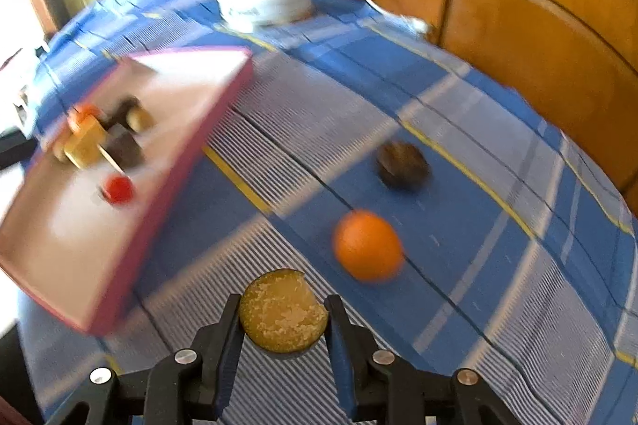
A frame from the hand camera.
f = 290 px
**Question:** Turning the picture 90 degrees clockwise into portrait, which half would hold the cloth at pixel (524, 208), the bottom or top?
**Answer:** Bottom.

**Question:** If the cloth at pixel (524, 208) were pushed a little toward the left edge of the frame, would it get farther from the centre?
**Answer:** No.

